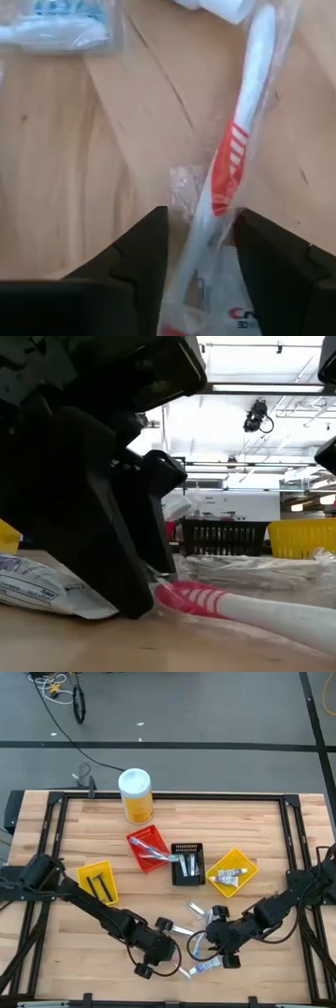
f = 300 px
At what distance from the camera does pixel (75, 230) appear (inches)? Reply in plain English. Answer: The camera is 4.0 inches from pixel (75, 230).
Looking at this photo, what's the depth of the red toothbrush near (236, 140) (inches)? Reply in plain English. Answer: It's 3.8 inches away.
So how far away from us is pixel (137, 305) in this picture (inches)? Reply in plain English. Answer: 2.4 inches, roughly.
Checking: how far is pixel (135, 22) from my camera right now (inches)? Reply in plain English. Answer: 4.7 inches.
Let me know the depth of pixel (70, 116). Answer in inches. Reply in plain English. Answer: 4.3 inches or so.
